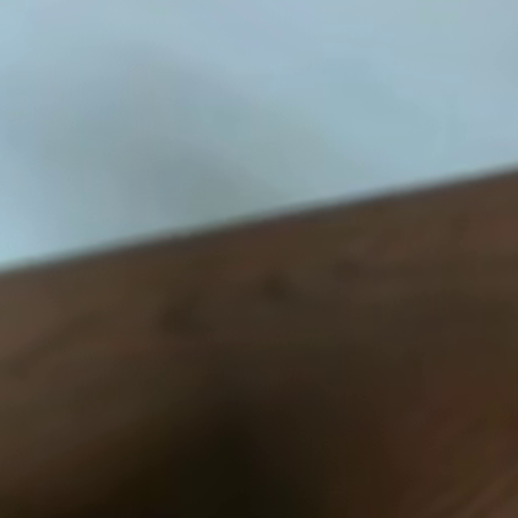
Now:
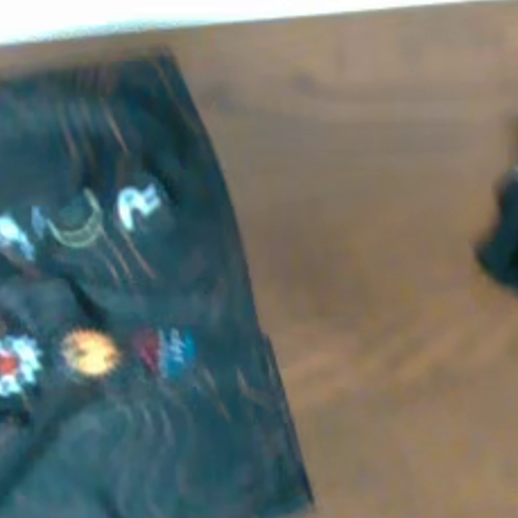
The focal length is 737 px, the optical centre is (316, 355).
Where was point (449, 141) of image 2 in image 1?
[495, 310]
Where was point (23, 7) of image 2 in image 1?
[94, 227]
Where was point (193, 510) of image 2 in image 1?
out of view
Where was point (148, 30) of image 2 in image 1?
[205, 233]
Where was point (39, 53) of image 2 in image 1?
[108, 263]
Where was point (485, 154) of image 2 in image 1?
out of view
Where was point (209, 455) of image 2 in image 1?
out of view
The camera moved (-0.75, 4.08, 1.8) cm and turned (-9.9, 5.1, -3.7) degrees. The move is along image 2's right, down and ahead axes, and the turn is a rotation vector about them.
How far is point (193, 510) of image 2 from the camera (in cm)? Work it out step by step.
Match in image 1: out of view, so can't triangulate
Depth by eye ≈ 49.9 cm
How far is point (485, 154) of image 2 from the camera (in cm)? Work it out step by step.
Match in image 1: out of view, so can't triangulate
Depth by eye ≈ 63.8 cm
